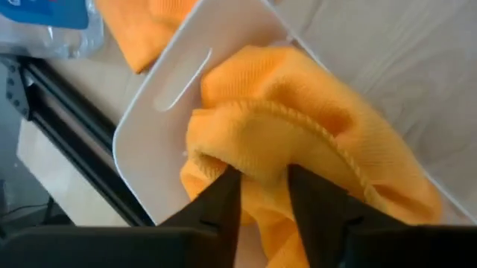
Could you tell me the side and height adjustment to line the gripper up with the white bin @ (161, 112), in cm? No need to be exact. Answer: left 7, up 1
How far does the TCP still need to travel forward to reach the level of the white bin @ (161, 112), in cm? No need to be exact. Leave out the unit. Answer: 7
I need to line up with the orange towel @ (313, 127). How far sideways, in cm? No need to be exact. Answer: right 2
